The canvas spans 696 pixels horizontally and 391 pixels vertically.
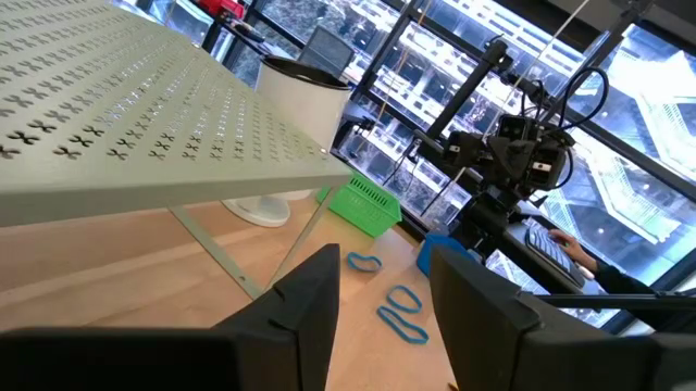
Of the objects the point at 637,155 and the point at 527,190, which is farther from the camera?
the point at 637,155

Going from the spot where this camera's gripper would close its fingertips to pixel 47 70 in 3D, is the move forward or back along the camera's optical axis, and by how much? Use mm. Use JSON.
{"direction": "forward", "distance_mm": 40}

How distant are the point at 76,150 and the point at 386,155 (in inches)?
132.35

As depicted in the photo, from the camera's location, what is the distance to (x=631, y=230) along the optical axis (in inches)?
105.92

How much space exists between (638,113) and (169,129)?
309.1cm

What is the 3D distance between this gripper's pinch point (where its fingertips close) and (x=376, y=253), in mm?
471

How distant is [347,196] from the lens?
1.927ft

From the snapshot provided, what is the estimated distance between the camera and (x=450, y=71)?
10.303ft

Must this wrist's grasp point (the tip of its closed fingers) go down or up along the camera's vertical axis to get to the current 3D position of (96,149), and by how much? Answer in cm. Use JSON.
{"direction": "up", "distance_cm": 3.7}

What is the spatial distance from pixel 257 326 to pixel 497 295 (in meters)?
0.047

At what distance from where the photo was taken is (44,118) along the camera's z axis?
121 millimetres

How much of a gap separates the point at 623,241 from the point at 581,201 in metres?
0.420

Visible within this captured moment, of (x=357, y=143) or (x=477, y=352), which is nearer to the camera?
(x=477, y=352)

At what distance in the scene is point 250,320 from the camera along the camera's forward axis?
0.060 metres

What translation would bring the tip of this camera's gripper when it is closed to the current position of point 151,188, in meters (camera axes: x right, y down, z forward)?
(-0.082, -0.023, 0.017)

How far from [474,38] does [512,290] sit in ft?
11.232

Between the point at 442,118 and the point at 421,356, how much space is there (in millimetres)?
1034

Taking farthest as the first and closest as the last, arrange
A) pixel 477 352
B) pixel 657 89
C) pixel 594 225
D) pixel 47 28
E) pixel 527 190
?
pixel 594 225 > pixel 657 89 > pixel 527 190 > pixel 47 28 > pixel 477 352

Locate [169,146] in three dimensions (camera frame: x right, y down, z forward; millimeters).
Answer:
(-81, -24, 156)

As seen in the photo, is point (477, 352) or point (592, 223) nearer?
point (477, 352)

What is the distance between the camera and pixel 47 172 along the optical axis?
10.2 cm

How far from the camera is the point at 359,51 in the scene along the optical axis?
341.6cm

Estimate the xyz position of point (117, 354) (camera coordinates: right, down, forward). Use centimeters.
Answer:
(-2.4, 1.6, 3.6)

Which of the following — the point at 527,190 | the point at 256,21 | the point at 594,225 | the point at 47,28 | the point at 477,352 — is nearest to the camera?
the point at 477,352

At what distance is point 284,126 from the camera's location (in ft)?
0.946

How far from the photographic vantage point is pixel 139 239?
30.8 cm

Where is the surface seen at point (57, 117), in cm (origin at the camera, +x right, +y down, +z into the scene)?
(-10.6, -2.9, 12.5)
